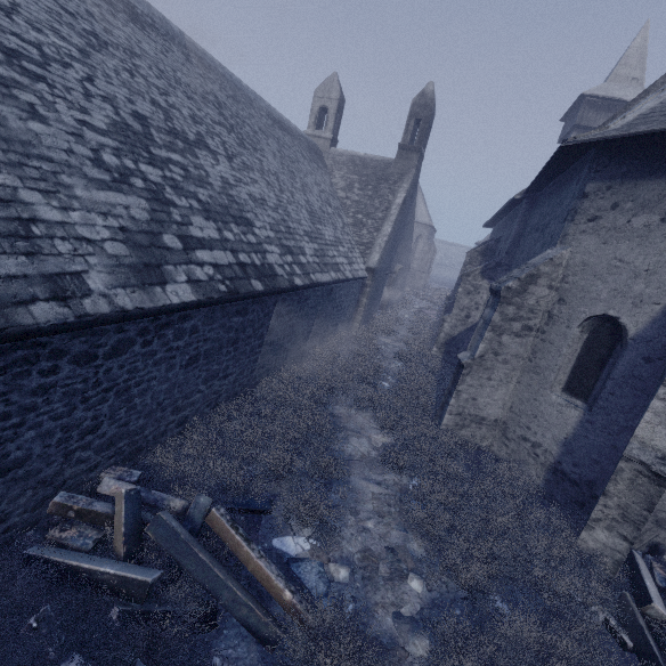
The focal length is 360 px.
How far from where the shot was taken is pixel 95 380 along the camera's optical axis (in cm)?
450

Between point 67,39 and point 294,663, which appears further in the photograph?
point 67,39

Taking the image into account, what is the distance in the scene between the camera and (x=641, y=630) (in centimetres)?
488

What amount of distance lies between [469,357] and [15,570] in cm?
853

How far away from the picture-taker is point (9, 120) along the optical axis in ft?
14.7

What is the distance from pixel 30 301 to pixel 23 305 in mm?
80

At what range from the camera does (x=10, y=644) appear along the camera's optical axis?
312cm

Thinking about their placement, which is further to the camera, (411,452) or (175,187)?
(411,452)

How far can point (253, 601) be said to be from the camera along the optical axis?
13.2 ft

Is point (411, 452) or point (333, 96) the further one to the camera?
point (333, 96)

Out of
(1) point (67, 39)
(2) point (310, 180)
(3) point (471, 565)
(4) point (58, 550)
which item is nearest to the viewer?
(4) point (58, 550)

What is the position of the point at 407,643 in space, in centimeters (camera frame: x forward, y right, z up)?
(420, 87, -364)

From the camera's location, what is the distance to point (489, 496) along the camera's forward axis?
7137 millimetres

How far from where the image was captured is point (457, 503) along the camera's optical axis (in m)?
6.47

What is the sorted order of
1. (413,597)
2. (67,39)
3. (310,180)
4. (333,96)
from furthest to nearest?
(333,96), (310,180), (67,39), (413,597)

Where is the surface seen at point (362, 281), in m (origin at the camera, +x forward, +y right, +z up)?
(16.68, 1.32, 2.36)

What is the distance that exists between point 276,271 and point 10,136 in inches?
196

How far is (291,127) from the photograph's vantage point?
18.9 meters

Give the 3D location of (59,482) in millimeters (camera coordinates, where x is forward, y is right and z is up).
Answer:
(4451, -3387, -1859)

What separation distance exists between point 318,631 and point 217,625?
1.11 meters

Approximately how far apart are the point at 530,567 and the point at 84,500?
6.42 m

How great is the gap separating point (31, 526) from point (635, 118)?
12.0 meters

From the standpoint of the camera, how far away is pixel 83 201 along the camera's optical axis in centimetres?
476
